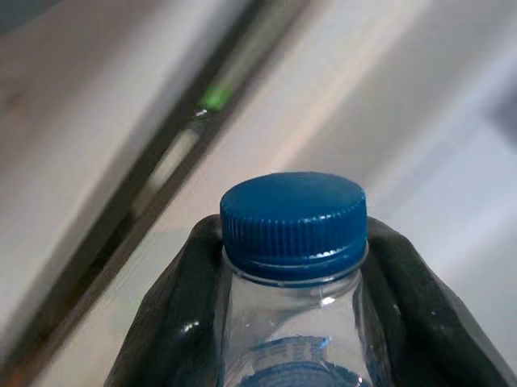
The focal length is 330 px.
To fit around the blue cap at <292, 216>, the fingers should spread 29 mm.
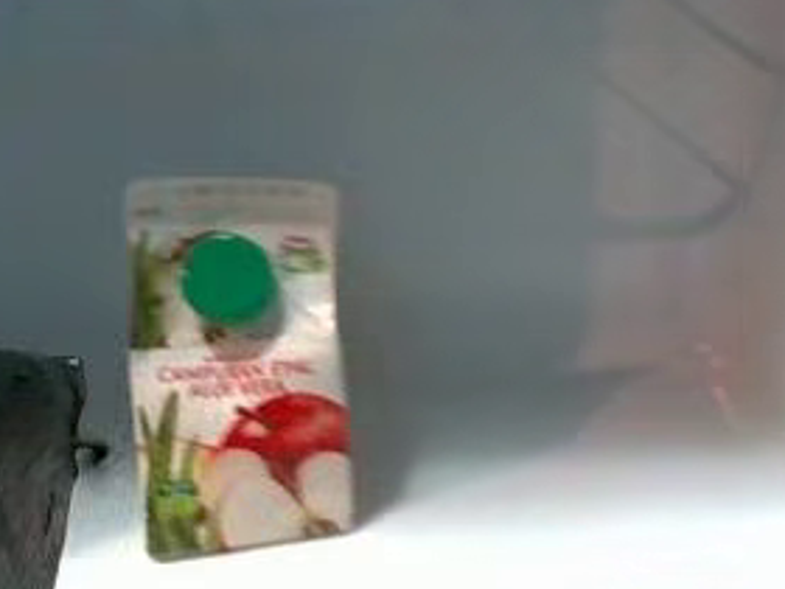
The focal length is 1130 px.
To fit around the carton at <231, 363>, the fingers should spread 69 mm.
